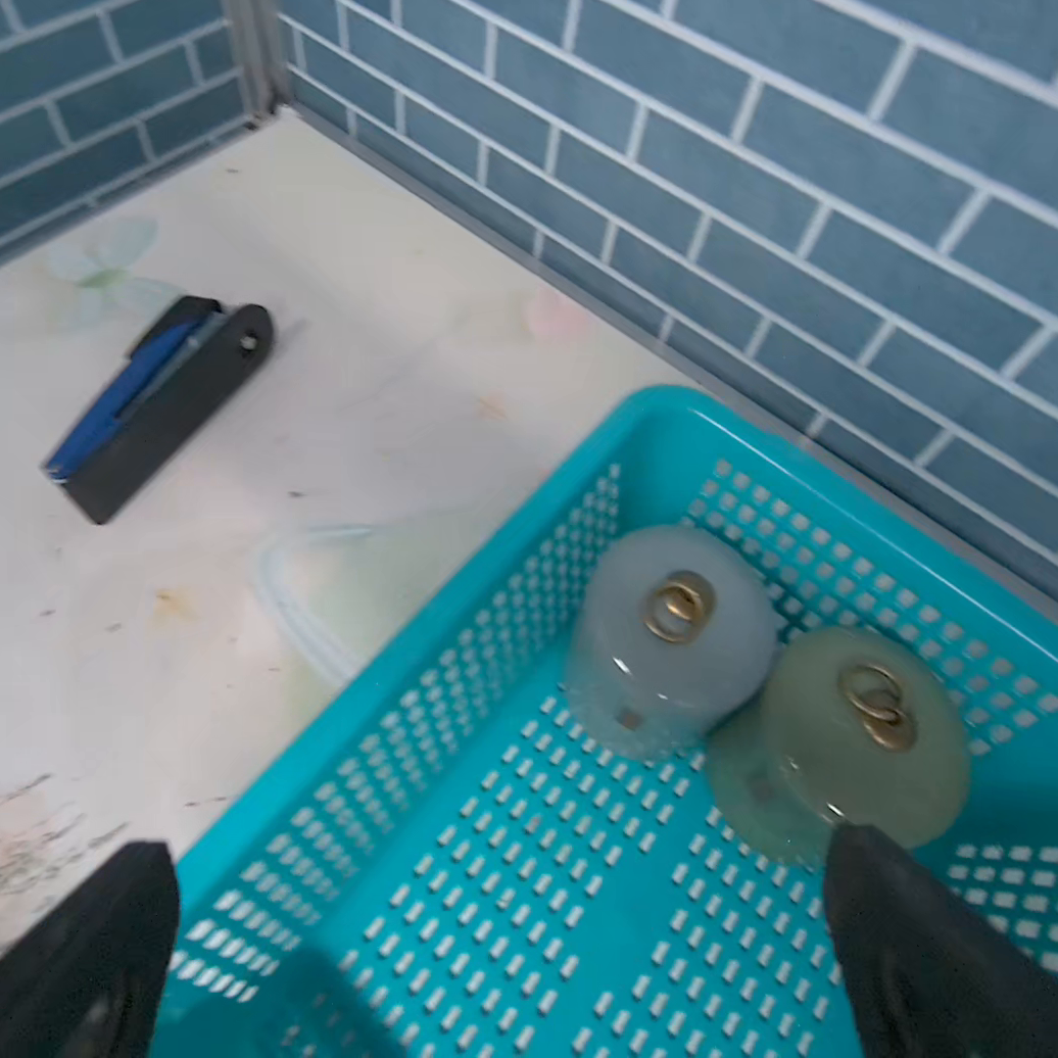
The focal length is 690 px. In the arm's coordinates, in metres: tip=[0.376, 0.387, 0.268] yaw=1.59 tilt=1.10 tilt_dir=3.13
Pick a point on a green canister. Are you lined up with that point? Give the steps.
Green canister: at (861, 734)
Spot straight below the gripper: (438, 954)
Gap right in the picture ≈ 0.164 m
Gap up in the picture ≈ 0.067 m
Picture right, in the arm's axes = (cos(yaw), sin(yaw)) = (cos(1.59), sin(1.59)) = (-0.019, 1.000)
Picture up, in the arm's axes = (-sin(yaw), cos(yaw)) = (-1.000, -0.019)
Move = gap right · picture right + gap up · picture up = 0.164 · (-0.019, 1.000) + 0.067 · (-1.000, -0.019) = (-0.070, 0.163) m
Target = tip + move = (0.376, 0.387) + (-0.070, 0.163) = (0.306, 0.550) m
Distance to move = √((-0.070)² + 0.163²) = 0.177 m
Lined up (within 0.02 m)? 0.177 ≥ 0.02, so no
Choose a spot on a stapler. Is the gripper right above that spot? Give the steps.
Stapler: at (161, 405)
Spot straight below the gripper: (438, 954)
Gap right in the picture ≈ -0.176 m
Gap up in the picture ≈ 0.250 m
Picture right, in the arm's axes = (cos(yaw), sin(yaw)) = (cos(1.59), sin(1.59)) = (-0.019, 1.000)
Picture up, in the arm's axes = (-sin(yaw), cos(yaw)) = (-1.000, -0.019)
Move = gap right · picture right + gap up · picture up = -0.176 · (-0.019, 1.000) + 0.250 · (-1.000, -0.019) = (-0.247, -0.181) m
Target = tip + move = (0.376, 0.387) + (-0.247, -0.181) = (0.129, 0.206) m
Distance to move = √((-0.247)² + (-0.181)²) = 0.306 m
Lined up (within 0.02 m)? 0.306 ≥ 0.02, so no
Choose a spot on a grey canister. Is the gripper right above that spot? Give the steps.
Grey canister: at (669, 640)
Spot straight below the gripper: (438, 954)
Gap right in the picture ≈ 0.090 m
Gap up in the picture ≈ 0.098 m
Picture right, in the arm's axes = (cos(yaw), sin(yaw)) = (cos(1.59), sin(1.59)) = (-0.019, 1.000)
Picture up, in the arm's axes = (-sin(yaw), cos(yaw)) = (-1.000, -0.019)
Move = gap right · picture right + gap up · picture up = 0.090 · (-0.019, 1.000) + 0.098 · (-1.000, -0.019) = (-0.100, 0.088) m
Target = tip + move = (0.376, 0.387) + (-0.100, 0.088) = (0.276, 0.475) m
Distance to move = √((-0.100)² + 0.088²) = 0.133 m
Lined up (within 0.02 m)? 0.133 ≥ 0.02, so no
